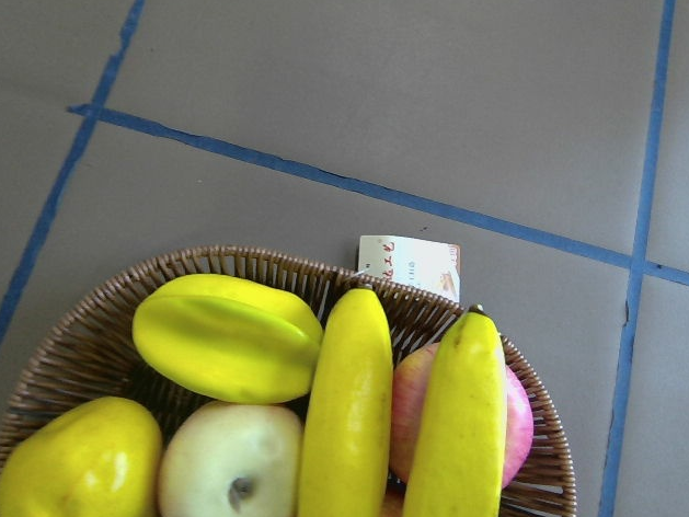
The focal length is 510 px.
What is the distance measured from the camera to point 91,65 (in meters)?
0.357

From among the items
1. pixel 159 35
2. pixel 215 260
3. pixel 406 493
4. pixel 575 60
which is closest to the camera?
pixel 406 493

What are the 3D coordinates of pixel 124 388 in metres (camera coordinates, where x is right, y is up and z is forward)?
(-0.133, -0.079, 0.307)

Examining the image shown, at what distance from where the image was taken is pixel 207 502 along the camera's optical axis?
23.3 centimetres

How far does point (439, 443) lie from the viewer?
0.208 meters

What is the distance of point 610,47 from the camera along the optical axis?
0.406 m

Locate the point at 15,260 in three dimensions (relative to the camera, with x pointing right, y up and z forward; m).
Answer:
(-0.211, -0.001, 0.325)

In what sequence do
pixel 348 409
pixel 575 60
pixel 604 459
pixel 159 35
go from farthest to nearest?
pixel 575 60, pixel 159 35, pixel 604 459, pixel 348 409

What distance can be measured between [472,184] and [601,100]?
0.132 m

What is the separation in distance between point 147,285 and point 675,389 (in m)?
0.359

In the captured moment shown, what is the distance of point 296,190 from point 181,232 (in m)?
0.083

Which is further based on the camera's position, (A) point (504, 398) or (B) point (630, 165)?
(B) point (630, 165)

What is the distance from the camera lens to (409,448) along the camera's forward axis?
0.240 m

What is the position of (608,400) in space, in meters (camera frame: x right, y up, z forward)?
(0.181, -0.097, 0.346)

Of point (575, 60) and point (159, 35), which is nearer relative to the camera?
point (159, 35)

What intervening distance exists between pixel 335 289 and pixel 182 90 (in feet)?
0.612

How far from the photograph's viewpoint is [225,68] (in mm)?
367

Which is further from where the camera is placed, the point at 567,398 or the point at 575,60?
the point at 575,60

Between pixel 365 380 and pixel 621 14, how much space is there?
38.0 cm

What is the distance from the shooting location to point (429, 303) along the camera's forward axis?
304 millimetres

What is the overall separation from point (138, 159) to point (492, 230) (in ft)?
0.827

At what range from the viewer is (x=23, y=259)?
32.5 centimetres

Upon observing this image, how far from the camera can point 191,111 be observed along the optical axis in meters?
0.358
